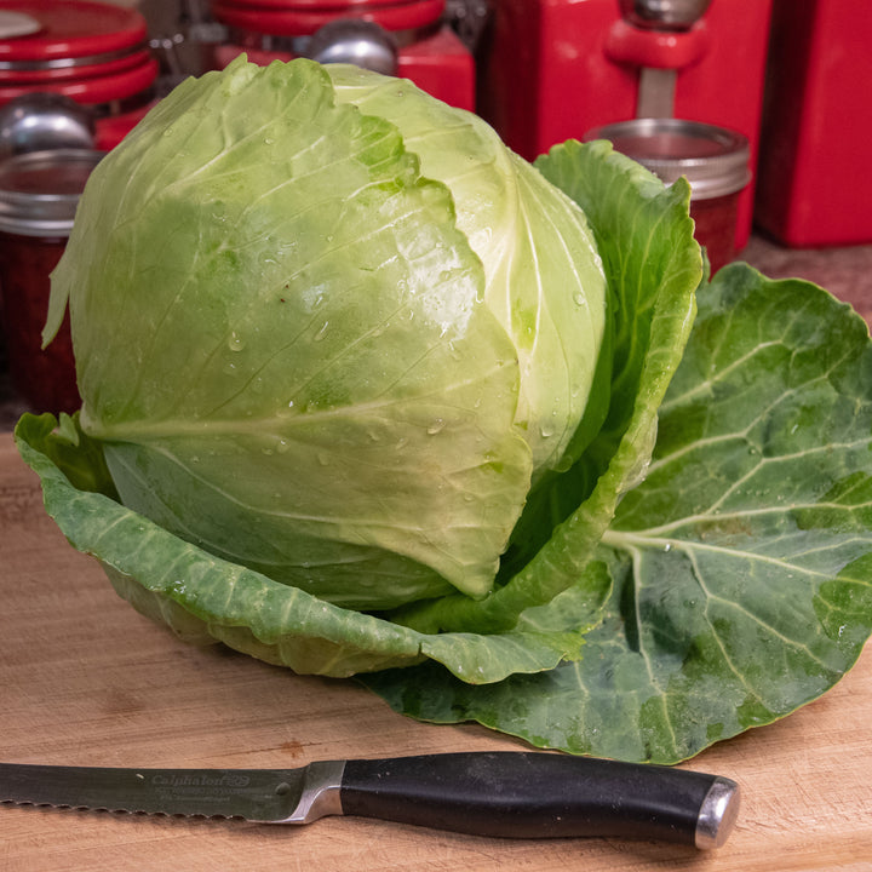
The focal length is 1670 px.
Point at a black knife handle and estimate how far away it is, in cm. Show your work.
Pixel: (544, 798)
Endpoints: (344, 784), (736, 809)
Size in pixels = sqrt((736 - 344)^2 + (809 - 784)^2) = 393 px
Actual size ≈ 11.6 cm
Depth = focal length * actual size / size in pixels = 1670 * 11.6 / 393 = 49.3 cm
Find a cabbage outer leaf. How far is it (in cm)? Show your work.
Pixel: (258, 598)
Endpoints: (21, 453), (549, 666)
Size in pixels = sqrt((549 - 21)^2 + (666 - 453)^2) = 569 px
Actual size ≈ 17.6 cm
Depth = focal length * actual size / size in pixels = 1670 * 17.6 / 569 = 51.7 cm
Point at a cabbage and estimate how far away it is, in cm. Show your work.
Pixel: (330, 331)
Endpoints: (131, 137), (518, 515)
Size in pixels = sqrt((518 - 131)^2 + (515 - 137)^2) = 541 px
Actual size ≈ 16.7 cm
Depth = focal length * actual size / size in pixels = 1670 * 16.7 / 541 = 51.6 cm
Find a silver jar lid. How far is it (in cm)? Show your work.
Pixel: (683, 153)
Endpoints: (589, 131), (750, 171)
Size in pixels = sqrt((750 - 589)^2 + (171 - 131)^2) = 166 px
Actual size ≈ 7.7 cm
Depth = focal length * actual size / size in pixels = 1670 * 7.7 / 166 = 77.5 cm
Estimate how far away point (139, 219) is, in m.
0.525
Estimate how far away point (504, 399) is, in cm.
50.9
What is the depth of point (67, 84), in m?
0.829
